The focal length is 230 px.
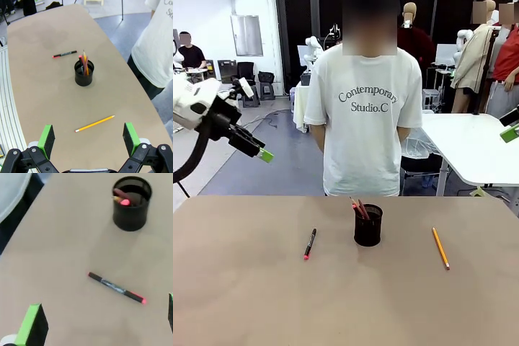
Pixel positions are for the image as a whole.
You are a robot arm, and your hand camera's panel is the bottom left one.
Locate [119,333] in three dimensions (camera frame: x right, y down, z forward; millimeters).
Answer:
(65, 150, 441)

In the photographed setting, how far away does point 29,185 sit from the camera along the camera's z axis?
2.614 feet

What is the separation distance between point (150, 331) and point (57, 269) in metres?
0.24

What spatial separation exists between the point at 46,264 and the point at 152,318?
0.26 metres

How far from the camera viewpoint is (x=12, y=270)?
51.9 cm

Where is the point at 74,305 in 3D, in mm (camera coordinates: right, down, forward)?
(-27, 96, 473)

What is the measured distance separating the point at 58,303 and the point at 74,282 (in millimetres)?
57

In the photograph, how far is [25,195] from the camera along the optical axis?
0.79 meters

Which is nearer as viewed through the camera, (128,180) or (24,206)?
(128,180)

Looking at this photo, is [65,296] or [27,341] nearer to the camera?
[27,341]

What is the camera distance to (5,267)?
0.52 metres

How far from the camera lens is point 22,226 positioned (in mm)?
558

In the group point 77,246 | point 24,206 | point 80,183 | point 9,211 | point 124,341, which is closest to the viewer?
point 124,341

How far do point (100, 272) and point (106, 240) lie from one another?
0.08m

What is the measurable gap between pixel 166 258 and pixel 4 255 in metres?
0.38

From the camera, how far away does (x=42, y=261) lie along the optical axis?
0.52 m

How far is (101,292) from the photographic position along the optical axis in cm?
47.6

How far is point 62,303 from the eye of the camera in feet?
1.57

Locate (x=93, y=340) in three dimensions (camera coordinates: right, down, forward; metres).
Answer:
(0.012, 0.164, 0.443)

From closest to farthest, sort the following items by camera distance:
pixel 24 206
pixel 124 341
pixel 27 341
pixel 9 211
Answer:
pixel 27 341 → pixel 124 341 → pixel 9 211 → pixel 24 206

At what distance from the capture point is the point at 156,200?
540mm

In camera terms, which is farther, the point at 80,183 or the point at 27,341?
the point at 80,183

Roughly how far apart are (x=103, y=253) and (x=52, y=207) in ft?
0.61
